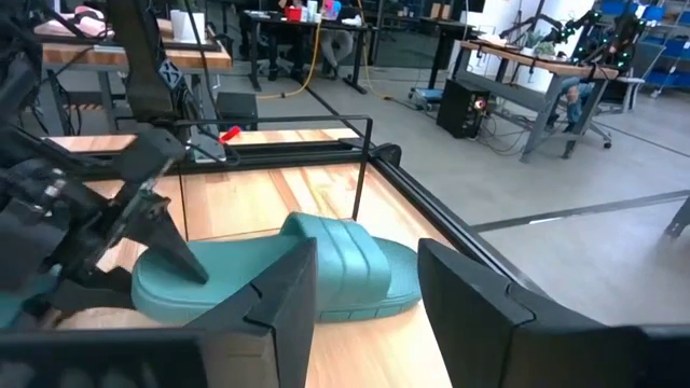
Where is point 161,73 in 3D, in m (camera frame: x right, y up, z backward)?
(-0.249, 0.161, -0.478)

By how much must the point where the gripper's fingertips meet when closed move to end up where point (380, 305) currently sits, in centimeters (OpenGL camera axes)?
(2.4, -9.0, -22.4)

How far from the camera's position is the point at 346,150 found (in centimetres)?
72.2

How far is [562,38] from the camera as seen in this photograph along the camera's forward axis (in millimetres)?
3098

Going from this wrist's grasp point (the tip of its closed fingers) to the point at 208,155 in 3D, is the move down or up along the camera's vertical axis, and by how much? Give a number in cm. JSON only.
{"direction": "up", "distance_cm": 7.8}

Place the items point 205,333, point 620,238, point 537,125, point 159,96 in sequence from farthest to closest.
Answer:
point 537,125 > point 620,238 > point 159,96 > point 205,333

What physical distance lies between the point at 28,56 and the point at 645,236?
3.072 m

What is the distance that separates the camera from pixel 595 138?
4.075 metres

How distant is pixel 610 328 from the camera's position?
0.040 metres

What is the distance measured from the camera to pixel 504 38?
3474 mm

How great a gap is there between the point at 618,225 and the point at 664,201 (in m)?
0.828

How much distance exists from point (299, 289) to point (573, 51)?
154.45 inches

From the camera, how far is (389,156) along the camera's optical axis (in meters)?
0.721

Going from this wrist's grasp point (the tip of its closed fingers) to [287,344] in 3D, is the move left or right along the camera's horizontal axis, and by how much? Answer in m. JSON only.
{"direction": "left", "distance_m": 0.022}

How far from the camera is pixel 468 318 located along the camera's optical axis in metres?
0.074

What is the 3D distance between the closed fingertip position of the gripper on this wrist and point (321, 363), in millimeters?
226

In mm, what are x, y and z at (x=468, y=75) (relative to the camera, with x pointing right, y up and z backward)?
(1271, 1169, -3554)

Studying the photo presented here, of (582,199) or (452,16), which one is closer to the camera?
(582,199)

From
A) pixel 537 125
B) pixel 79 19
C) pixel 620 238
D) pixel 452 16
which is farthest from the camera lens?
pixel 452 16

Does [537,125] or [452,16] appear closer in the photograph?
[537,125]

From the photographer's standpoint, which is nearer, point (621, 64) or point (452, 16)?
point (621, 64)

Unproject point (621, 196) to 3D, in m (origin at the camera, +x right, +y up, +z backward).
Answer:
(2.244, -0.045, -2.805)

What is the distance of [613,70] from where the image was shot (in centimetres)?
307.3

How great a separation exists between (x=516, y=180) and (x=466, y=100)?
3.227ft

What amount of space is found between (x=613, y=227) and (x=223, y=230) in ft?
9.077

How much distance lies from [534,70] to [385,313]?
3554 millimetres

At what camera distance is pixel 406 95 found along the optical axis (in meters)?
4.652
